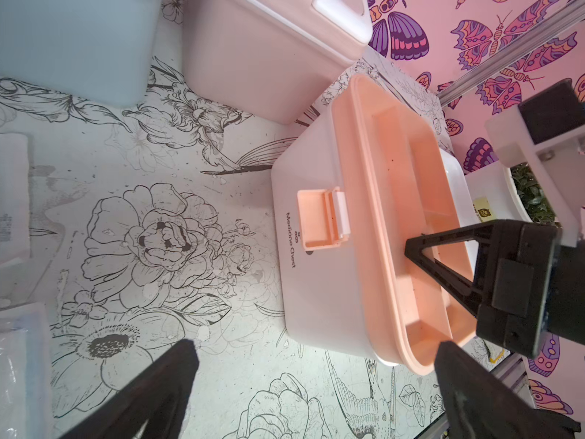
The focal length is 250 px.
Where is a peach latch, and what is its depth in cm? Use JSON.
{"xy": [325, 231], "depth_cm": 18.4}
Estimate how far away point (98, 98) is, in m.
0.21
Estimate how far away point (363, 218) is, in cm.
17.8
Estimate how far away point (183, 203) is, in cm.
24.1
